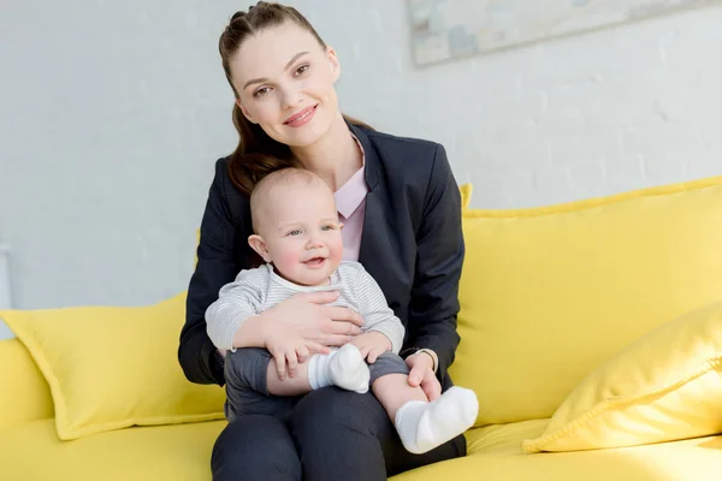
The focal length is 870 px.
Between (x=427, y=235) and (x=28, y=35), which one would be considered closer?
(x=427, y=235)

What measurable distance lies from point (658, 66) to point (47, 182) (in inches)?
102

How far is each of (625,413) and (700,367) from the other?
0.13 m

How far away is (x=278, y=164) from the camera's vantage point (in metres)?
1.80

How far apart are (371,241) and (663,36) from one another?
144cm

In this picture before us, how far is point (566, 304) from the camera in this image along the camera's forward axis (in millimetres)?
1777

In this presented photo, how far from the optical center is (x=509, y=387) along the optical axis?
1788mm

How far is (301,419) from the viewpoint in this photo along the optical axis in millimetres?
1356

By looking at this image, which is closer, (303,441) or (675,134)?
(303,441)

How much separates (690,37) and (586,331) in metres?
1.31

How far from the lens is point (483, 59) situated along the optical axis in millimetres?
2918

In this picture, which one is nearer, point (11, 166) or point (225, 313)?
point (225, 313)

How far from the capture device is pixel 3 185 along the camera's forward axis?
13.0 feet

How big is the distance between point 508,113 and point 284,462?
190 centimetres

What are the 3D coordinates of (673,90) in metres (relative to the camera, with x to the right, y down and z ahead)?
(0.96, -0.46, 2.67)

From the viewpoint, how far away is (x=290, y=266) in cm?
159

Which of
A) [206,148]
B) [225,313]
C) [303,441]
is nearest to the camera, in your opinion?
[303,441]

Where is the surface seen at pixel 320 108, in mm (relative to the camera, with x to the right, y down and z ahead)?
(-79, -259, 1713)

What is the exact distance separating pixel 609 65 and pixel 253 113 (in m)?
1.46

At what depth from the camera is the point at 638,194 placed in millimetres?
1885

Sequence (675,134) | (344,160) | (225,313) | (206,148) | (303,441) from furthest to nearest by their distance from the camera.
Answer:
(206,148) > (675,134) > (344,160) > (225,313) > (303,441)

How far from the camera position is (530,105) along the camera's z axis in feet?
9.39

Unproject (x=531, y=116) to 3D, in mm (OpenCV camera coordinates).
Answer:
(560, -409, 2867)
